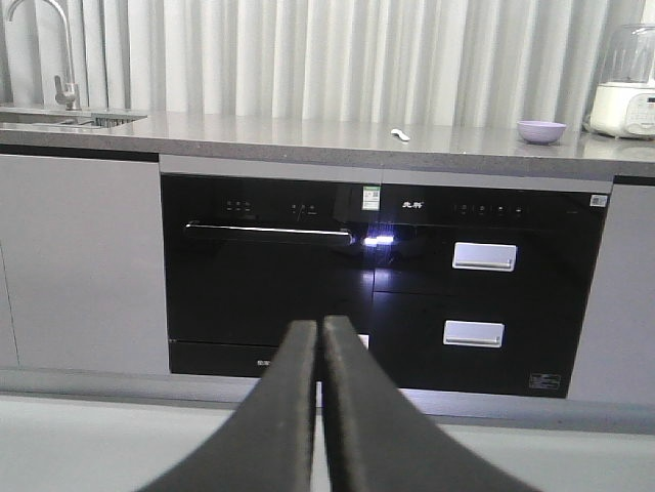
[INFO] camera distance difference the point at (95, 123) vs the point at (338, 388): 1.68 m.
[INFO] which nearer the point at (304, 427) vs the point at (572, 138): The point at (304, 427).
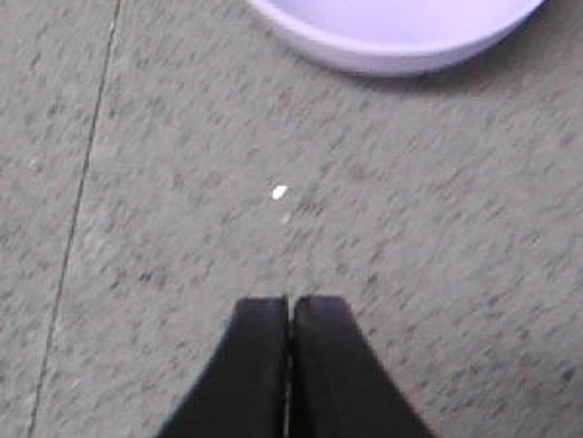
[INFO] which nearer the point at (248, 384) vs the point at (469, 206): The point at (248, 384).
